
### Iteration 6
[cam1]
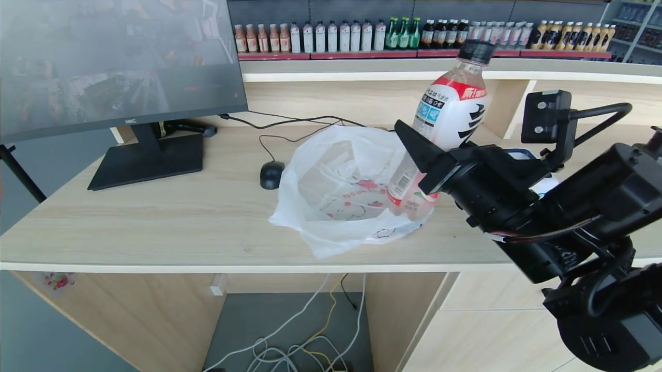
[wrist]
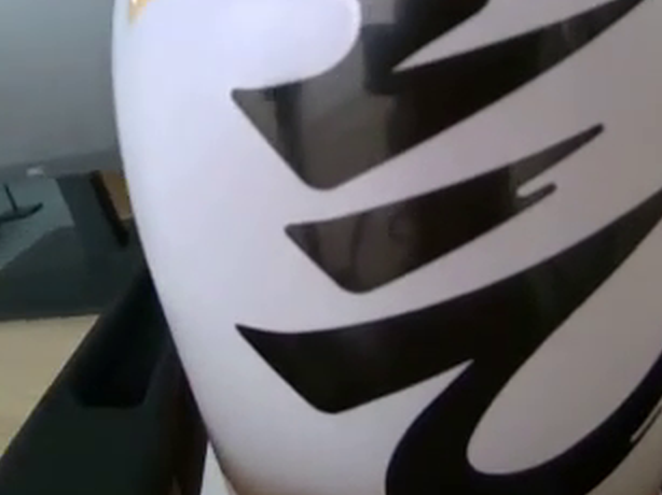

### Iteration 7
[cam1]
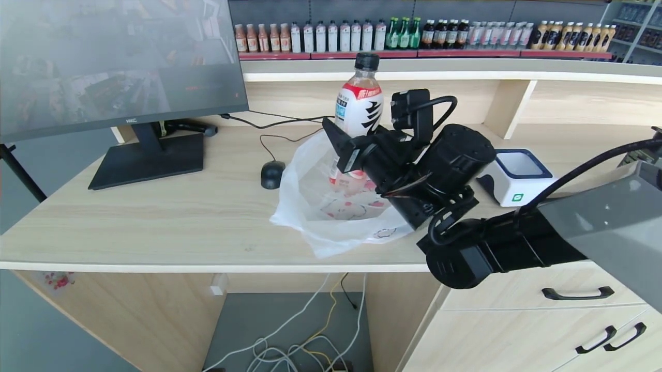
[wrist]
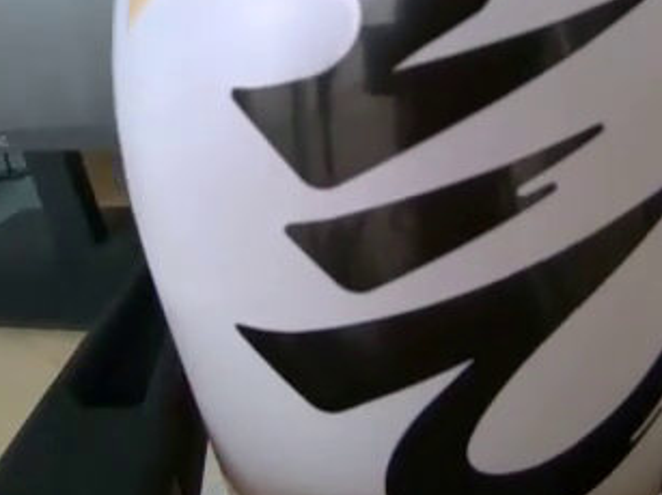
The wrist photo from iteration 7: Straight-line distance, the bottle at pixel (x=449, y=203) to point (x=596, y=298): 17 mm.
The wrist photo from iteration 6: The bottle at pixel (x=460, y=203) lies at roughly 59 mm from the camera.
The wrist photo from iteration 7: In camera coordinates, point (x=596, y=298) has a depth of 64 mm.
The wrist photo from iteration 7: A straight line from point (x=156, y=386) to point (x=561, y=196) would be 52 mm long.
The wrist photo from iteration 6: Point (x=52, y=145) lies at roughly 629 mm from the camera.
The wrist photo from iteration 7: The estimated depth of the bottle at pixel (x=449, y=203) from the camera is 59 mm.
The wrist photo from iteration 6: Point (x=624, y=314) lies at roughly 65 mm from the camera.
